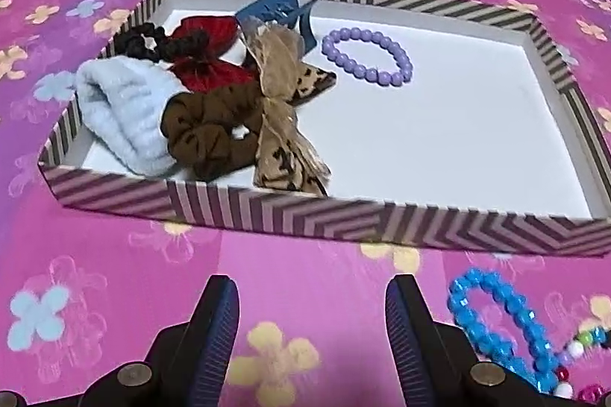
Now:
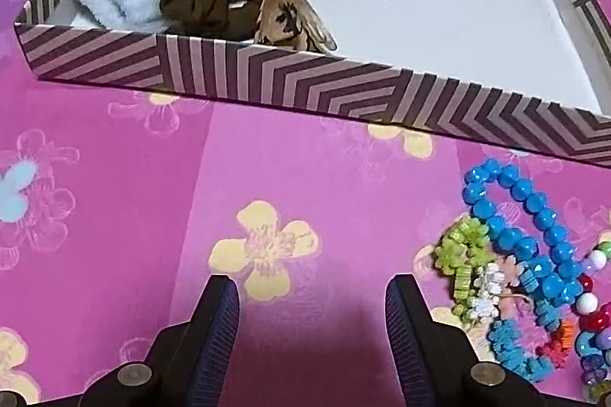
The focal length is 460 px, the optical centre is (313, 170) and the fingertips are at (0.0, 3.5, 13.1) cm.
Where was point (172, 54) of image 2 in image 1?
[182, 195]
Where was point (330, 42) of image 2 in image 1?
[324, 171]
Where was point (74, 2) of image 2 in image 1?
[90, 133]
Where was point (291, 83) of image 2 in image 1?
[288, 216]
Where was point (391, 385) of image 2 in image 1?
out of view
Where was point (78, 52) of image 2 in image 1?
[98, 190]
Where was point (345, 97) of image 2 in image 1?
[337, 225]
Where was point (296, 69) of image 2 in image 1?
[292, 207]
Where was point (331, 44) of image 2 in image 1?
[325, 172]
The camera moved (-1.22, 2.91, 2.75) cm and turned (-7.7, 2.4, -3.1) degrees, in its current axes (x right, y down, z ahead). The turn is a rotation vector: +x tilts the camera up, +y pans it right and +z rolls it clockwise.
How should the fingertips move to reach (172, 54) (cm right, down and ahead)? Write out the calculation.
In image 1: (182, 195)
Lens distortion: too large to triangulate
Estimated depth ≈ 18.5 cm
Right of the camera ≈ -6.0 cm
Down from the camera ≈ -4.9 cm
From the fingertips = (right, down, depth) − fingertips = (-6.0, -4.9, 18.5) − (0.0, 3.5, 13.1) = (-6.0, -8.4, 5.4) cm
Is that point where the fingertips would close? no
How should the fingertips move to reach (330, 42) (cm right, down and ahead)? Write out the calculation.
In image 1: (324, 171)
Lens distortion: small
Without the rotation = (324, 171) rotated by (7.7, -2.4, 3.1) degrees = (306, 109)
Disparity in y = 109 − 42 = 67 px
Pixels from centre = 109 − 170 = -61 px
Depth = (focal length × move down − pixels from centre × move ahead) / disparity = (460 × 2.91 − (-61) × 2.75) / 67 = (1338.6 − (-167.75)) / 67 = 1506.35 / 67 = 22.5 cm
Right of the camera ≈ 0.9 cm
Down from the camera ≈ -6.4 cm
From the fingertips = (right, down, depth) − fingertips = (0.9, -6.4, 22.5) − (0.0, 3.5, 13.1) = (0.9, -9.9, 9.4) cm
Is that point where the fingertips would close? no
